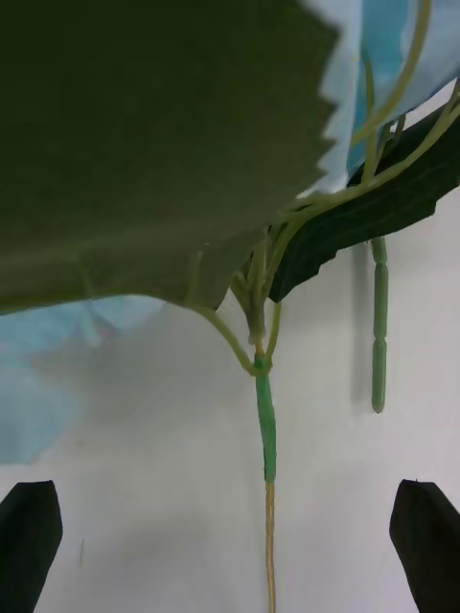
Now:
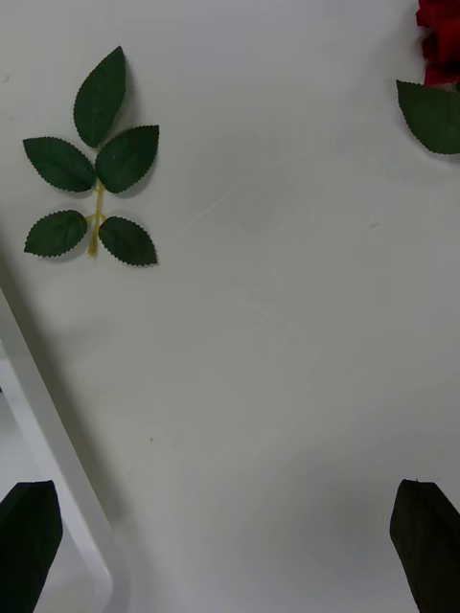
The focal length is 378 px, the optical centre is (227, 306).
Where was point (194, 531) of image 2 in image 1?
out of view
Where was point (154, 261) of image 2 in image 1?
out of view
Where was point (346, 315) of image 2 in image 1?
out of view
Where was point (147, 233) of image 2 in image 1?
out of view
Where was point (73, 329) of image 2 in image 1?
out of view
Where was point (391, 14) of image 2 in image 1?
out of view
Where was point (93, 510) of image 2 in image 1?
out of view
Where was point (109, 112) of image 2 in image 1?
out of view
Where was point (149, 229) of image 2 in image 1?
out of view
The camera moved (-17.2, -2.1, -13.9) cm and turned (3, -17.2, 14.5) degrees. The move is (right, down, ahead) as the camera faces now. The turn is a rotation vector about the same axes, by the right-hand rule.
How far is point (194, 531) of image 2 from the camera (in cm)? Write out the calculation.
In image 1: out of view, so can't triangulate
Estimated depth: about 28.0 cm
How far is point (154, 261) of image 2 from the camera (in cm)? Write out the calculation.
In image 1: out of view, so can't triangulate
Estimated depth: about 27.5 cm
